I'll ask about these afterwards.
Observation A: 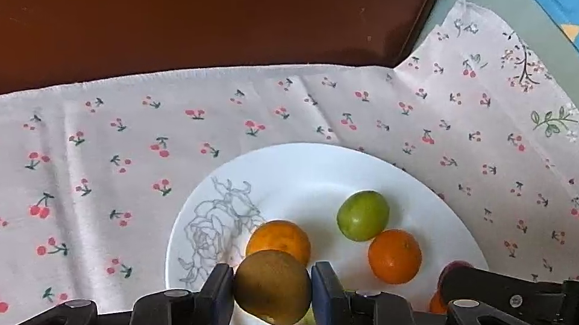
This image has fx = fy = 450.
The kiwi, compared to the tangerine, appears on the left side in the image.
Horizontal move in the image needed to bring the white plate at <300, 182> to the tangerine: right.
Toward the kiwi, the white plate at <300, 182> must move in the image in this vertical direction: down.
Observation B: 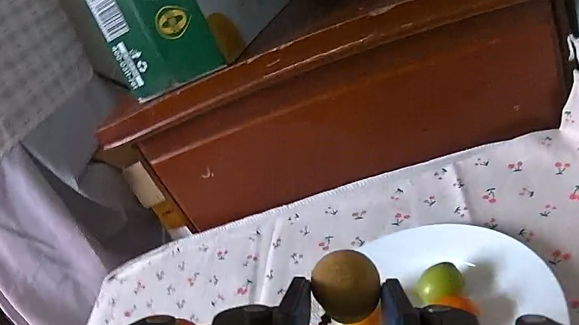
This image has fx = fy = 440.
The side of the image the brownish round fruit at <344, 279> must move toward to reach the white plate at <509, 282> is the right.
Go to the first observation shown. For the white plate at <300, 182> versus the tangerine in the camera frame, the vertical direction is up.
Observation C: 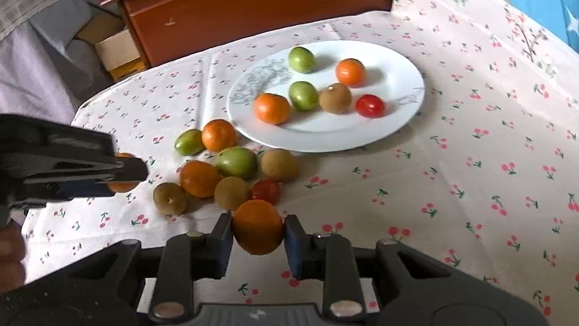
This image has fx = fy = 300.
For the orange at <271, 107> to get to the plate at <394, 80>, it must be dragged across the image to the right.
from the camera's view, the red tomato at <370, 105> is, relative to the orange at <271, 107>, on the right.
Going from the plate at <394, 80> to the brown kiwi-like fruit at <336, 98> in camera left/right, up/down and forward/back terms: 7.4 cm to the left, 2.8 cm down and 2.8 cm back.
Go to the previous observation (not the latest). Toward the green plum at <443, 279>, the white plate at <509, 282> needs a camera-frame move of 4.8 cm to the left, 0.5 cm up and 0.1 cm back.
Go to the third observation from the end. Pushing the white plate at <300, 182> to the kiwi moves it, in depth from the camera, closer
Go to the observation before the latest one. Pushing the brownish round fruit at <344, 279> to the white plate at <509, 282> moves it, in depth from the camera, farther
